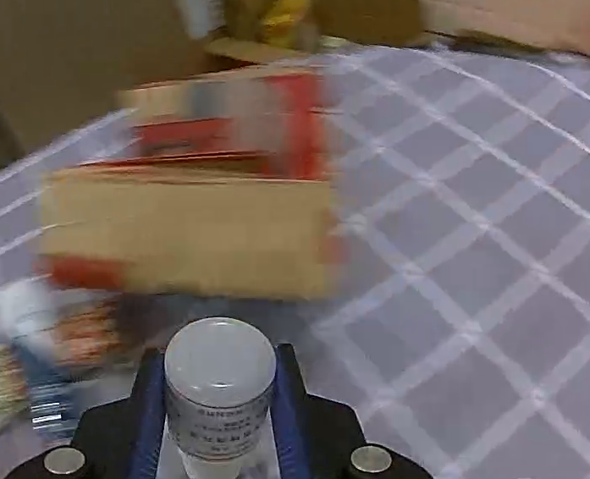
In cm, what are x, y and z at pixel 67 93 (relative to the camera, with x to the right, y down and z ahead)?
(-39.6, -26.0, 83.4)

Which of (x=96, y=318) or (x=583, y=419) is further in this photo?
(x=96, y=318)

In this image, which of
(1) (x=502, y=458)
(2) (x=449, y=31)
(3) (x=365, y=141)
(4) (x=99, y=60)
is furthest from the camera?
(2) (x=449, y=31)

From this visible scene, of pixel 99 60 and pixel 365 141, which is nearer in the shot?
pixel 365 141

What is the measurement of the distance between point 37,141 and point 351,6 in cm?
77.5

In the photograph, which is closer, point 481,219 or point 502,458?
point 502,458

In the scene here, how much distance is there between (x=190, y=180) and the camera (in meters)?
0.153

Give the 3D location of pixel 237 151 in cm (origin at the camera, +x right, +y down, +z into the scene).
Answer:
(-2.4, -3.8, 22.1)

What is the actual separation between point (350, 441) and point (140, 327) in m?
0.127

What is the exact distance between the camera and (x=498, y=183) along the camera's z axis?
0.214m

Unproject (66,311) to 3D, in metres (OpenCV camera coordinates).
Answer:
(-0.090, 0.029, 0.193)

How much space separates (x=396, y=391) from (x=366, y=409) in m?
0.011

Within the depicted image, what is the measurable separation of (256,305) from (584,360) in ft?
0.394

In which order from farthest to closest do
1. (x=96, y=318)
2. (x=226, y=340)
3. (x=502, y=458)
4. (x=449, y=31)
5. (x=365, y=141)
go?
(x=449, y=31) → (x=365, y=141) → (x=96, y=318) → (x=502, y=458) → (x=226, y=340)

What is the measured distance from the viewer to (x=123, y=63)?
908 millimetres

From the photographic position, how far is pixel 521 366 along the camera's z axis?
158 mm

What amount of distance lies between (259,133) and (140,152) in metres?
0.057

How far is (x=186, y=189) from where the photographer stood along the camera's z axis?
0.501 ft

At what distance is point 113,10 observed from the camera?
842mm

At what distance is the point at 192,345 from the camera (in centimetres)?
11.2

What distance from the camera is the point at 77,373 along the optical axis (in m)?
0.173

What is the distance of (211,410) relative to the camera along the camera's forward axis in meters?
0.099

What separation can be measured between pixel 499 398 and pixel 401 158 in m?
0.120
